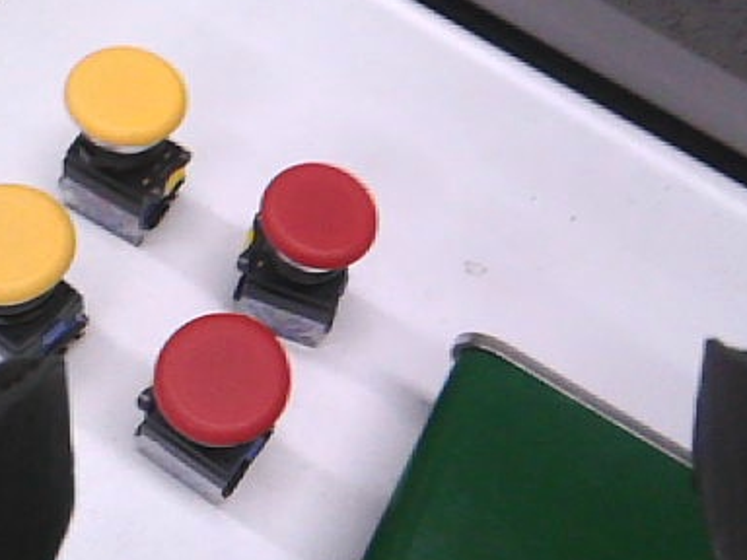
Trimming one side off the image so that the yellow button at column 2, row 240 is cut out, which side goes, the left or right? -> left
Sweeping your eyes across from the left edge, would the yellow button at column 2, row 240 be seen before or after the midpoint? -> before
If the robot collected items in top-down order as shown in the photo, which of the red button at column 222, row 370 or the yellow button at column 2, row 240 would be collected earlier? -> the yellow button
